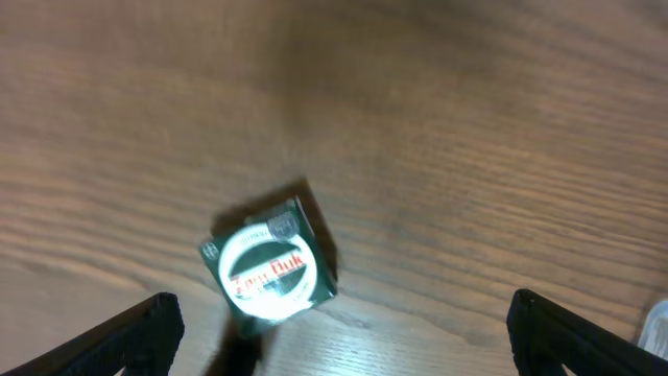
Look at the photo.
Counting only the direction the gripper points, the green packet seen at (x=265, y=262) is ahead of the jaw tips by 8.5 cm.
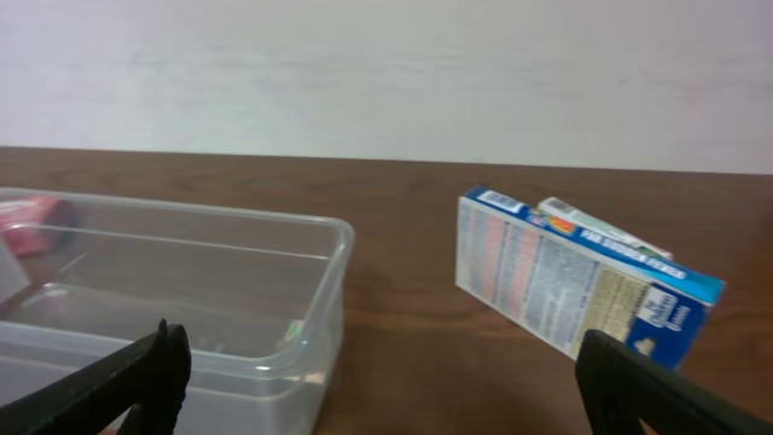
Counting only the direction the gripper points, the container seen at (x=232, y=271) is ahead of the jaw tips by 20.9 cm.
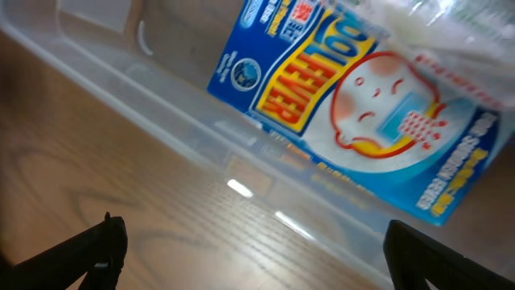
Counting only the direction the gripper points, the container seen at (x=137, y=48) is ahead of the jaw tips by 18.6 cm.
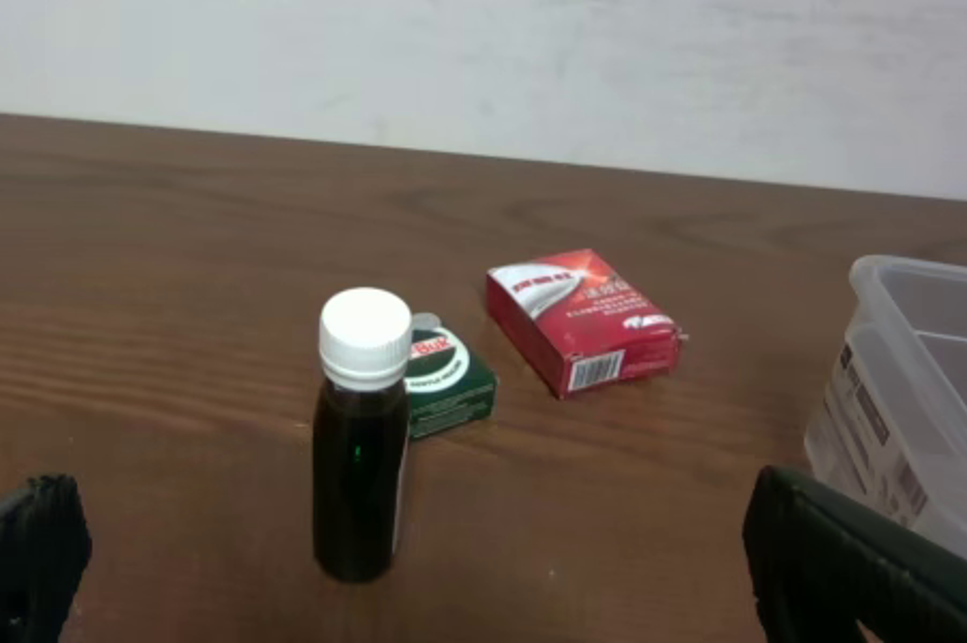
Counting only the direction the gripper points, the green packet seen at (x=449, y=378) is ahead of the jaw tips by 19.6 cm.
